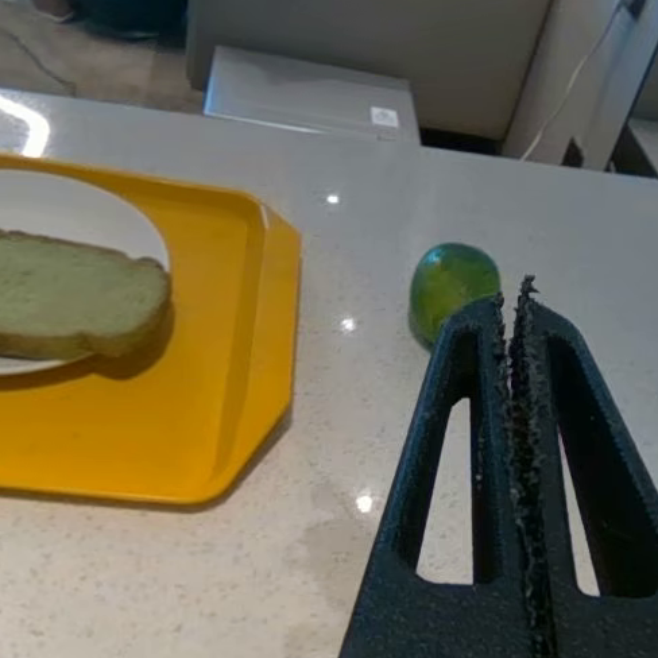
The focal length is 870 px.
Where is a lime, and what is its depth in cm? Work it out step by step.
Pixel: (456, 275)
Edges: (408, 315), (484, 253)
Apparent span = √((484 − 408)² + (315 − 253)²) = 98 px
Real span ≈ 6.7 cm
Depth = focal length × real span / apparent span = 870 × 6.7 / 98 = 59.5 cm
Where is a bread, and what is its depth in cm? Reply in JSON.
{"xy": [31, 295], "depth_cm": 51.0}
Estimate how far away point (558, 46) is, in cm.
210.9
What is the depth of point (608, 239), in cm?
77.1
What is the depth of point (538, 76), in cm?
222.4
